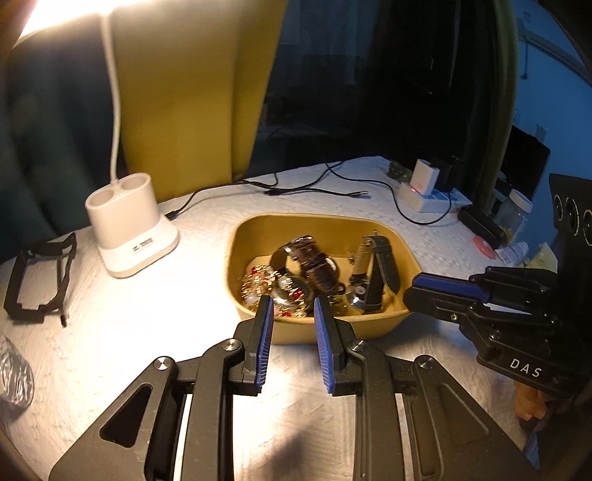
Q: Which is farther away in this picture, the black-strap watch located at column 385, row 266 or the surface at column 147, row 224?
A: the surface at column 147, row 224
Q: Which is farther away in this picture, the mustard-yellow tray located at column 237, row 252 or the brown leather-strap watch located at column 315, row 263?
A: the mustard-yellow tray
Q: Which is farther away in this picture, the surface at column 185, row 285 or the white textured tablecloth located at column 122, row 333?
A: the surface at column 185, row 285
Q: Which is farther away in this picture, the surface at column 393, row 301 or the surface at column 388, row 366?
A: the surface at column 393, row 301
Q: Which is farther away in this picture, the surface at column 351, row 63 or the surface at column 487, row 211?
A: the surface at column 487, row 211
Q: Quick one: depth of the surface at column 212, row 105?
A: 10.0 in
